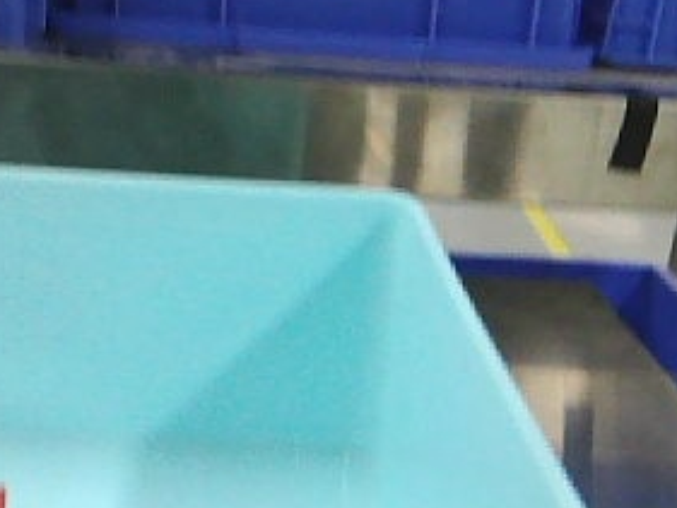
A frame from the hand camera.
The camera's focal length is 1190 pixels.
depth at point (x=497, y=193) (mm) ... 640
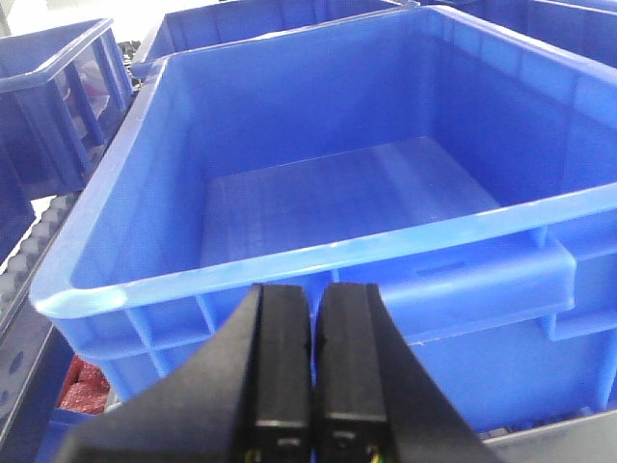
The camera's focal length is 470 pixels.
depth at the blue crate at pixel (x=329, y=211) (mm) ... 500
